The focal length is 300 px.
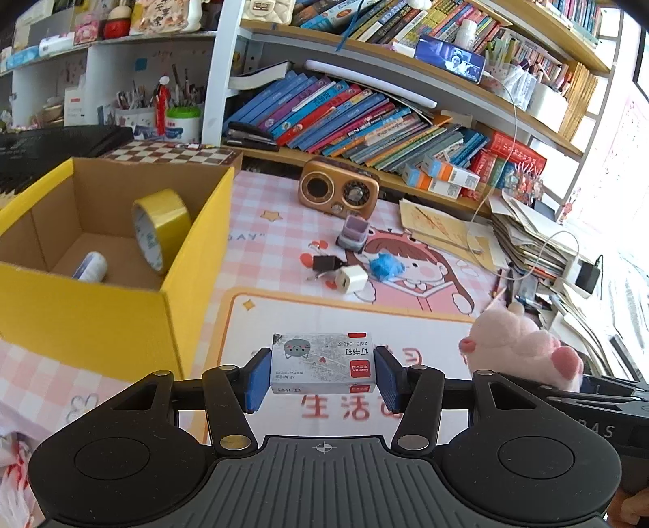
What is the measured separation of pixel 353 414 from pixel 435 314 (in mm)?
194

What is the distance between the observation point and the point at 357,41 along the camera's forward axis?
0.454 meters

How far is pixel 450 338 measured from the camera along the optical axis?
35.5 cm

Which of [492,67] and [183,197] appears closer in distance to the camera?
[183,197]

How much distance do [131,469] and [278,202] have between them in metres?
0.510

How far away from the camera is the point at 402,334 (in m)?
0.341

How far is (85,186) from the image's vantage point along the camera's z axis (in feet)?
0.948

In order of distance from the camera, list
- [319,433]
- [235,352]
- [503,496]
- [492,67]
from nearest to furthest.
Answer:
[503,496] < [319,433] < [235,352] < [492,67]

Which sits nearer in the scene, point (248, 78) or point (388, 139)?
point (248, 78)

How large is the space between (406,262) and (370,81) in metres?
0.408

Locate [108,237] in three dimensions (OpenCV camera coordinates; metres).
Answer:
(-0.300, -0.059, 0.337)

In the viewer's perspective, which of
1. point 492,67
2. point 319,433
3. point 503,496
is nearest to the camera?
point 503,496

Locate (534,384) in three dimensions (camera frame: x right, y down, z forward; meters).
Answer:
(0.120, 0.059, 0.137)

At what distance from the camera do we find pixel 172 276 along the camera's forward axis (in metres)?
0.163

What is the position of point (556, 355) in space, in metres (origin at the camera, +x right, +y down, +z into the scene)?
(0.134, 0.044, 0.134)

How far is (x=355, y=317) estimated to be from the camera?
0.345 meters

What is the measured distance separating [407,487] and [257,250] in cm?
37.6

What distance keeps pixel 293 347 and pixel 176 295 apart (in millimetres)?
86

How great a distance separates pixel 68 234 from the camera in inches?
11.58

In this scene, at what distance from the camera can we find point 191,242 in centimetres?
19.6

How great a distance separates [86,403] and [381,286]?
0.368m

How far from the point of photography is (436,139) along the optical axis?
64.6 centimetres

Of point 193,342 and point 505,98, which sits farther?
point 505,98
